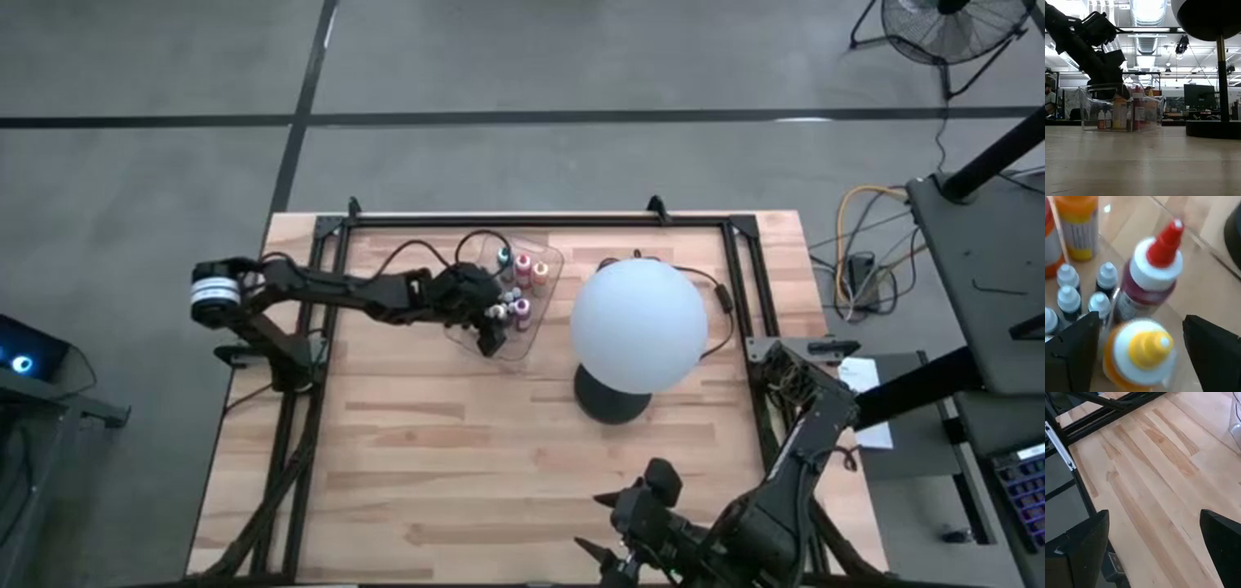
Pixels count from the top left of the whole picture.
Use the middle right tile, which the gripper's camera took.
Which way is the orange bottle located at (1077,217) from the gripper, left or right? Answer in a sentence. From the hand's current position, the orange bottle located at (1077,217) is to the left.
Camera-to-orange bottle located at (1077,217) range? Round it. Answer in a sentence. Along the camera's viewing axis, the orange bottle located at (1077,217) is 15 cm out.
In the wrist cam view, is the orange bottle located at (1077,217) up or down from where the gripper points, and by how much? Round it. Answer in a sentence. In gripper coordinates, the vertical delta from the gripper's pointing axis to the orange bottle located at (1077,217) is 6 cm up.
How should I move — left/right, up/down — so the gripper aims at the red nozzle located at (1162,251)? Round it. Answer in a sentence. Aiming the tool tip at the red nozzle located at (1162,251) without moving forward requires 1 cm right and 4 cm up.
Do you know how far the fingertips are from the yellow-capped bottle located at (1138,352)? Round it. Answer in a sentence. Right now, the yellow-capped bottle located at (1138,352) is 3 cm from the gripper tips.
